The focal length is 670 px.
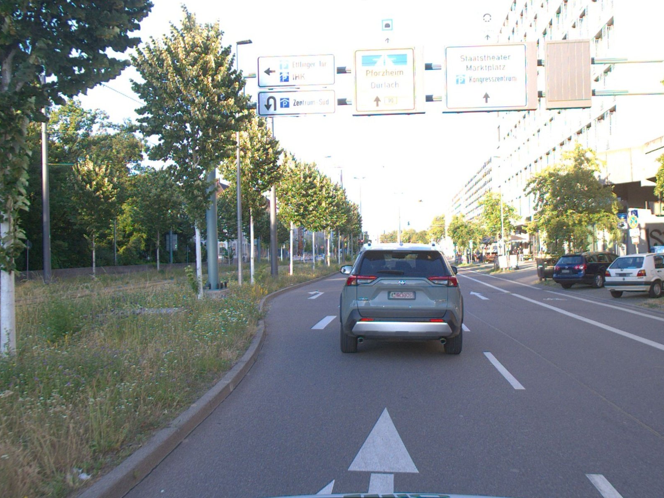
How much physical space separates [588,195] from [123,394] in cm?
2932

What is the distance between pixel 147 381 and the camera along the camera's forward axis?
21.4 feet

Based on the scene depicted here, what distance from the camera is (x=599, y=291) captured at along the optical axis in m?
26.2

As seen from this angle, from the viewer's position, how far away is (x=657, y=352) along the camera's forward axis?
10.5 m

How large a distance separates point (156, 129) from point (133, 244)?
192 ft

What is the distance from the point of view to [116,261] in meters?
68.4

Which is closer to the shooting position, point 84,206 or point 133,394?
point 133,394

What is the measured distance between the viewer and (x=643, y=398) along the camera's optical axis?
711cm

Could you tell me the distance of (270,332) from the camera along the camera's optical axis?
13311mm

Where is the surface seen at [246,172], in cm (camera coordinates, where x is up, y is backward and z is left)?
(293, -2701, 344)

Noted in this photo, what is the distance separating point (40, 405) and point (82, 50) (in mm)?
4350

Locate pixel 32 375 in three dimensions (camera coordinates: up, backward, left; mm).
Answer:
(-1264, -7197, 3138)

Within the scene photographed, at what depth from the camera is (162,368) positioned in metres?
7.54

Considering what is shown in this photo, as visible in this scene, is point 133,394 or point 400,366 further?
point 400,366

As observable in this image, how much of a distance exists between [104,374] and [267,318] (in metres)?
9.41

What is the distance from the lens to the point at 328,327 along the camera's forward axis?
46.9ft

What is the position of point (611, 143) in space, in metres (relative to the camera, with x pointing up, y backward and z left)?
(6.86, -44.82, -19.01)

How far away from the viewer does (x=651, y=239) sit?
4220 centimetres

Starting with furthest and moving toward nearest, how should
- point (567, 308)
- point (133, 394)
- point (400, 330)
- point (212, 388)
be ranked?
point (567, 308), point (400, 330), point (212, 388), point (133, 394)

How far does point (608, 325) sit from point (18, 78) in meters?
12.2

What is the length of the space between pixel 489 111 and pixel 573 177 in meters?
15.0

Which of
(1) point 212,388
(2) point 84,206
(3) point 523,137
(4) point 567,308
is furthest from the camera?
(3) point 523,137

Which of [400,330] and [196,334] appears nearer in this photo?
[400,330]
